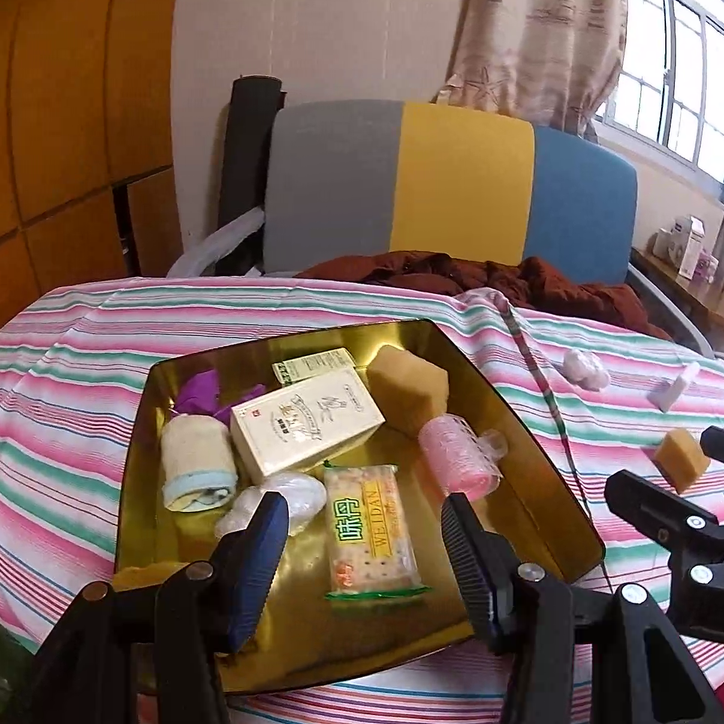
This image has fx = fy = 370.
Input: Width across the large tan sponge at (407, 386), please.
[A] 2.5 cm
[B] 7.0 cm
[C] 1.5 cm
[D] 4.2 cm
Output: [B]
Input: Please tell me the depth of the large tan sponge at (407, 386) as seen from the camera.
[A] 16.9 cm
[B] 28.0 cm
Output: [B]
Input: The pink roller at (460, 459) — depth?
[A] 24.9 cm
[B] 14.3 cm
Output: [A]
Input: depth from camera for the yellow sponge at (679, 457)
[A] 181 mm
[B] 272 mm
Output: [B]
